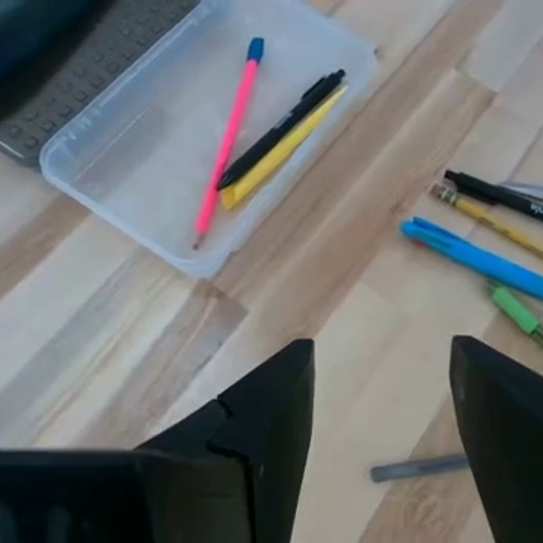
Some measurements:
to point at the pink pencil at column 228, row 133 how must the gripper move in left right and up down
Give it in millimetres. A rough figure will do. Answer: 92 to the left, 32 up
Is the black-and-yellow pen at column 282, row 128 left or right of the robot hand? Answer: left
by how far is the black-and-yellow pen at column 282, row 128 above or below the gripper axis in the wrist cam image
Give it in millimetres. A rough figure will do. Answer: 35 up
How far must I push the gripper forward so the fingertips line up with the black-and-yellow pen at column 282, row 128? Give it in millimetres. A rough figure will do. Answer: 269
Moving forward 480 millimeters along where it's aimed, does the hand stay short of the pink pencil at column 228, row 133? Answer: no
